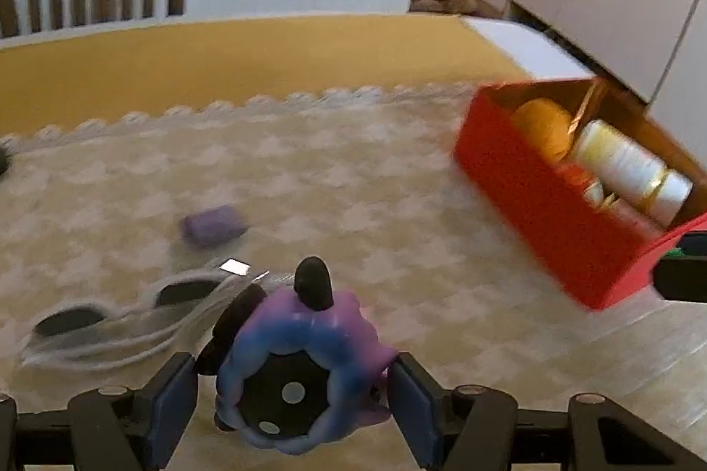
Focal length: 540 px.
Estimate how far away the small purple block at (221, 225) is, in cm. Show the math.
Actual span: about 3.9 cm
Edges: (182, 236), (243, 219)
Span in pixels = sqrt((243 - 182)^2 + (236 - 219)^2) = 63 px
Depth = focal length * actual span / span in pixels = 540 * 3.9 / 63 = 33.4 cm
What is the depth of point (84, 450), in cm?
7.7
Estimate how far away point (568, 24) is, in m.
2.142
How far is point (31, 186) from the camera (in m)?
0.350
